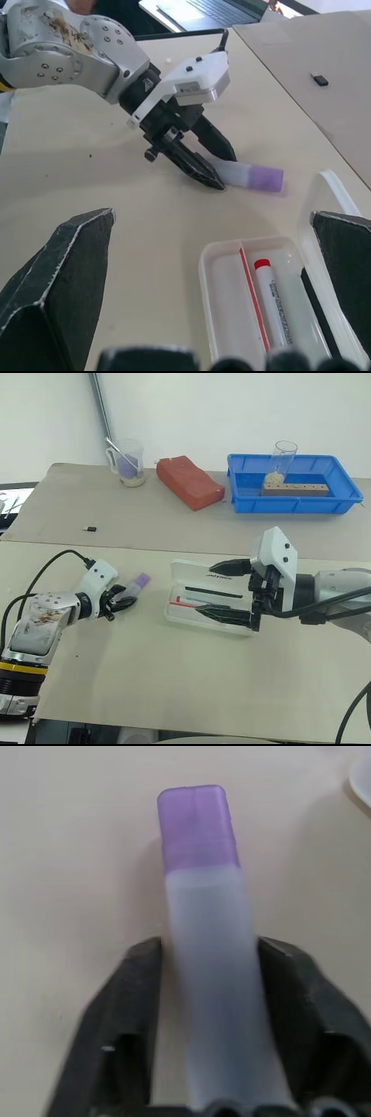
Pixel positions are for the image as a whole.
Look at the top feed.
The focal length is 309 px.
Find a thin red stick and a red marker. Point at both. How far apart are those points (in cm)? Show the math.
Thin red stick: pixel (253, 296), depth ≈ 24.6 cm
Red marker: pixel (273, 304), depth ≈ 24.2 cm
Gap across the image ≈ 1.6 cm
Depth gap = 24.6 − 24.2 = 0.4 cm
Total distance = √(gap across the image² + depth gap²) = √(1.6² + 0.4²) = 1.6 cm
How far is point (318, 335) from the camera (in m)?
0.228
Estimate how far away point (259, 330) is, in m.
0.229
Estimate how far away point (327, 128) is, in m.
0.400
